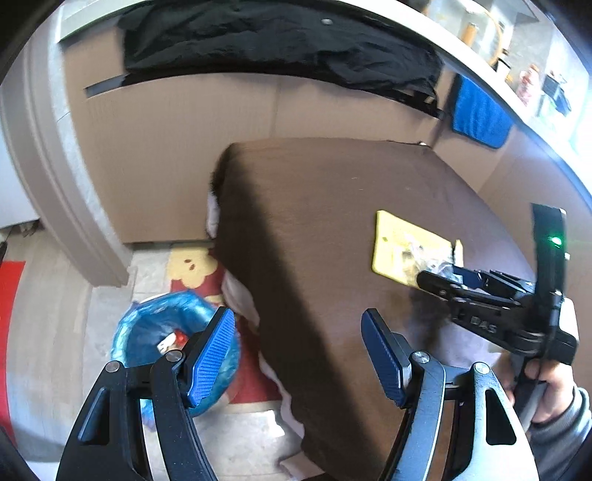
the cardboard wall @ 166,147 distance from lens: 0.41 m
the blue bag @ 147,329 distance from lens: 0.37 m
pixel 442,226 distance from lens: 0.29 m
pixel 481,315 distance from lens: 0.11 m
